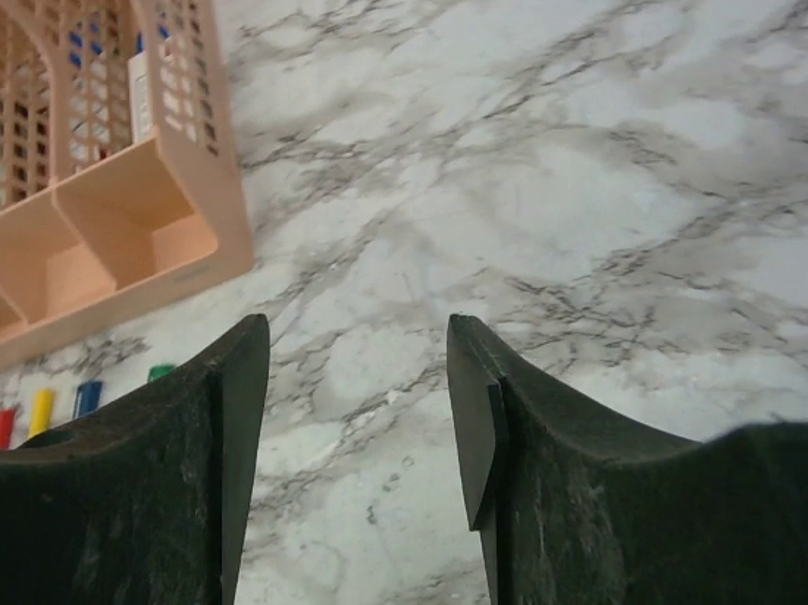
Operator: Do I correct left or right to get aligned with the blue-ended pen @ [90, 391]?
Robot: Left
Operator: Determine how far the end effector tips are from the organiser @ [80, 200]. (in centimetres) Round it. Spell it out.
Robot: Thirty centimetres
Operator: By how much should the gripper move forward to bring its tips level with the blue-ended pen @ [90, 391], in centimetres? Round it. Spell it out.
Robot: Eleven centimetres
